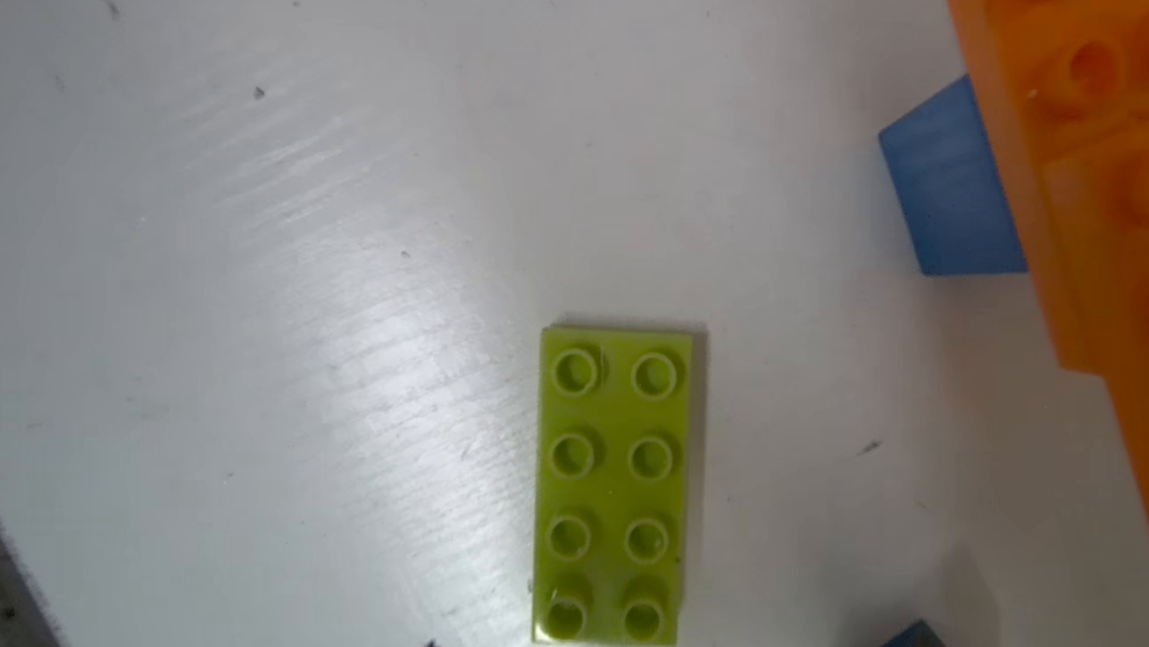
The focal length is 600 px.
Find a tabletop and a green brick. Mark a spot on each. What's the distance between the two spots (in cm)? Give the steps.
Tabletop: at (214, 194), depth ≈ 12.7 cm
Green brick: at (615, 488), depth ≈ 12.4 cm
Offset across the image ≈ 10.3 cm
Depth offset = 12.7 - 12.4 = 0.3 cm
Distance = sqrt(offset across the image^2 + depth offset^2) = sqrt(10.3^2 + 0.3^2) = 10.3 cm
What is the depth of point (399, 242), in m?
0.130
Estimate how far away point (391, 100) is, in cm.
12.8
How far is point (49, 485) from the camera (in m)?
0.129
